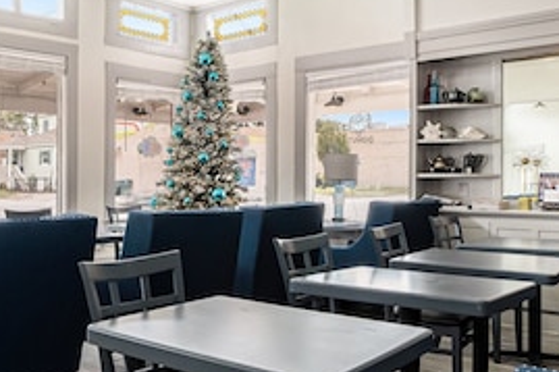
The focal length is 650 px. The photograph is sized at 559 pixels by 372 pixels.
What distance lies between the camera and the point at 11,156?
696 centimetres

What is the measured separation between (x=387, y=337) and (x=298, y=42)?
637cm

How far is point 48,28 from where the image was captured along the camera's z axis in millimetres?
7144

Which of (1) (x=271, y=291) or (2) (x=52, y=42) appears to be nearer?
(1) (x=271, y=291)

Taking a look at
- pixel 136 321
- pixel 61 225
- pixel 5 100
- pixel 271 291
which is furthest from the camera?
pixel 5 100

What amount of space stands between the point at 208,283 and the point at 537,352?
2.28m

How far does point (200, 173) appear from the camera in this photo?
7.72 metres

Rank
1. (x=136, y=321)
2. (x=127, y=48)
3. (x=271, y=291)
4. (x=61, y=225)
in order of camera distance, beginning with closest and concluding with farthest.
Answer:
(x=136, y=321)
(x=61, y=225)
(x=271, y=291)
(x=127, y=48)

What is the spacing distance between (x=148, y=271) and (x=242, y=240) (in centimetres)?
246

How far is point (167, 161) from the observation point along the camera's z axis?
25.8 feet

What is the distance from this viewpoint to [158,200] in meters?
7.87

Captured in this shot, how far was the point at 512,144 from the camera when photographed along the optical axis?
691cm

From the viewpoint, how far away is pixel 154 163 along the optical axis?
8689 mm

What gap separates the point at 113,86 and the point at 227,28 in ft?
6.03

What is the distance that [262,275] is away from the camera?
4.87 meters

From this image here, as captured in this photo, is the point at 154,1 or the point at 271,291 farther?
the point at 154,1

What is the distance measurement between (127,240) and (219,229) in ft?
2.25

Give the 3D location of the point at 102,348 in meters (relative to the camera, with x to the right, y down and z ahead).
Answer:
(-0.56, 0.52, 2.00)

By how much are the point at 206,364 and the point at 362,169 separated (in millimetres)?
6354

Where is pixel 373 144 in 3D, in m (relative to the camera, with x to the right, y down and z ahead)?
(1.01, -0.48, 7.84)

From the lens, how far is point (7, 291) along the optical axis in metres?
3.12

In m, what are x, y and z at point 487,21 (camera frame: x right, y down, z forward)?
(1.86, -1.53, 6.53)

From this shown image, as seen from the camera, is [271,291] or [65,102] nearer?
[271,291]
